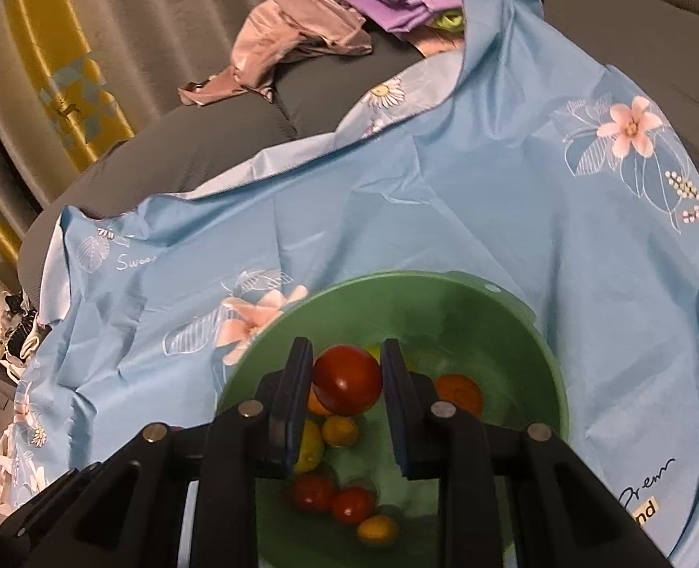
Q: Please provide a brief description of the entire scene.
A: A black two-fingered gripper is positioned above a green container holding several small, rounded red, orange and yellow items, with a red one between its fingers. The container rests on blue fabric with a floral pattern. Crumpled clothing, dark upholstery and curtains are visible in the background.
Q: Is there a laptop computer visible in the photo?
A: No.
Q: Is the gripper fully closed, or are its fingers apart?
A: Its fingers are apart.
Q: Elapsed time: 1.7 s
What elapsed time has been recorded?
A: 1.7 s
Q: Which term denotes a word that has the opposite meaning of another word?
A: Antonym.
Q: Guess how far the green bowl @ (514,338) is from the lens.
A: 0.168 metres
